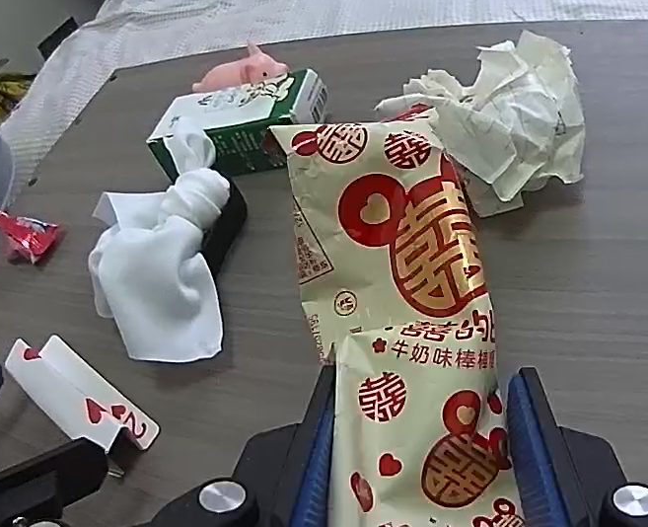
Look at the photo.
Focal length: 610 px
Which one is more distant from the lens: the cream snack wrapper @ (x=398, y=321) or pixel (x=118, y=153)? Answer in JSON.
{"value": "pixel (x=118, y=153)"}
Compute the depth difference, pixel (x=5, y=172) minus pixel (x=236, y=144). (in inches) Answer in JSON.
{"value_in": 3.8}
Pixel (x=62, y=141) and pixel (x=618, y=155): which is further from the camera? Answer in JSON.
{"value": "pixel (x=62, y=141)"}
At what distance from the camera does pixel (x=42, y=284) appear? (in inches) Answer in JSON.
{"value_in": 11.4}
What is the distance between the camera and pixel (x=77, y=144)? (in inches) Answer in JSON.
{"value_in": 14.7}
